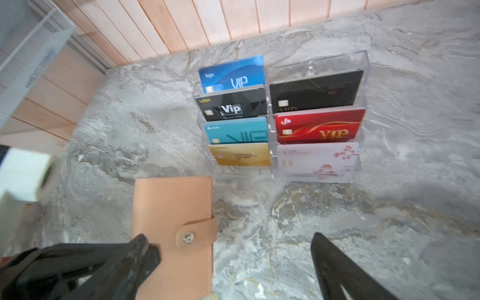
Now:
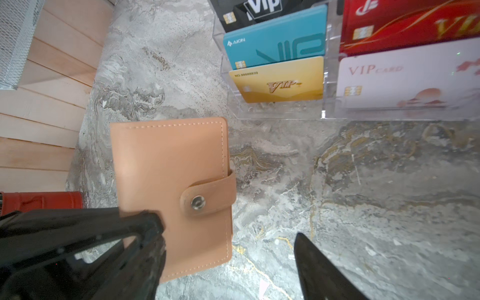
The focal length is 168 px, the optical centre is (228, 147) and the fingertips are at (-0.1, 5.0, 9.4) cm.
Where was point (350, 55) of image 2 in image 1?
[282, 143]
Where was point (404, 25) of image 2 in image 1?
[306, 131]
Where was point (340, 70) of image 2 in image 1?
[278, 151]
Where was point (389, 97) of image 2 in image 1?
[307, 168]
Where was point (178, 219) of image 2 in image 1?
[172, 252]
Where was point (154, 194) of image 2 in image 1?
[157, 231]
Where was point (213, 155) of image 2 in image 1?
[201, 203]
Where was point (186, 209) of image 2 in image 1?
[180, 243]
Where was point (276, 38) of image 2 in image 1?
[239, 129]
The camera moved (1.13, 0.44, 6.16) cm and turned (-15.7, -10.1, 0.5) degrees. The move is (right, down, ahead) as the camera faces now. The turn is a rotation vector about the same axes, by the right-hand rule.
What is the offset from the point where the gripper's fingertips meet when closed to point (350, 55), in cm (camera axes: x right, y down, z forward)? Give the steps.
In image 1: (282, 143)
Lens distortion: small, but non-square pixels can throw off triangulation
Depth by eye ≈ 12.4 cm
Right of the camera ≈ 9.1 cm
Down from the camera ≈ -6.4 cm
Offset = (right, down, depth) - fingertips = (9.1, -6.4, 12.4) - (-0.1, 5.0, 9.4) = (9.2, -11.4, 3.0) cm
Would closing now pinch that exact spot? no
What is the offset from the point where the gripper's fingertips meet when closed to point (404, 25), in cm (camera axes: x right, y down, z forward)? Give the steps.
In image 1: (306, 131)
Lens distortion: small
Corrected for the turn = (306, 131) rotated by (15.7, 10.1, -0.5) degrees = (353, 76)
Disparity in x = 353 - 404 = -51 px
Pixels from centre = 353 - 228 = 125 px
Depth = (focal length * move right - pixels from centre * move ahead) / disparity = (168 * 1.13 - 125 * 6.16) / (-51) = (189.84 - 770) / (-51) = -580.16 / (-51) = 11.4 cm
Right of the camera ≈ 12.0 cm
Down from the camera ≈ -7.8 cm
Offset = (right, down, depth) - fingertips = (12.0, -7.8, 11.4) - (-0.1, 5.0, 9.4) = (12.1, -12.8, 2.0) cm
Would closing now pinch that exact spot? no
